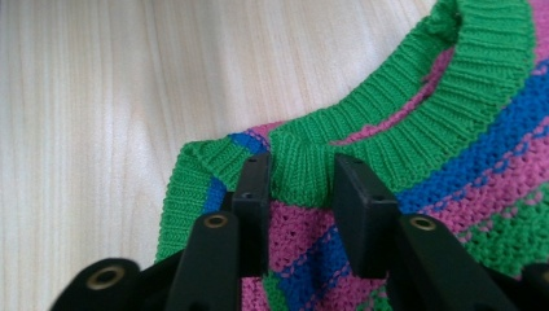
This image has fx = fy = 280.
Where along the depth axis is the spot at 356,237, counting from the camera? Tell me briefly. The range from the camera to the spot at 356,237 is 7 centimetres.
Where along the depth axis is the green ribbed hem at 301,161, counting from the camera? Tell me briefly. The range from the camera to the green ribbed hem at 301,161 is 10 centimetres.
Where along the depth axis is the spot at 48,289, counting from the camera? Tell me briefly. The range from the camera to the spot at 48,289 is 12 centimetres.
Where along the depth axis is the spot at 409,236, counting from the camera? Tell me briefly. The range from the camera to the spot at 409,236 is 6 centimetres.
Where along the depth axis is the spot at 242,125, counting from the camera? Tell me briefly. The range from the camera to the spot at 242,125 is 13 centimetres.
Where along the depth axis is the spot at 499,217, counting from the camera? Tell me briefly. The range from the camera to the spot at 499,217 is 8 centimetres.
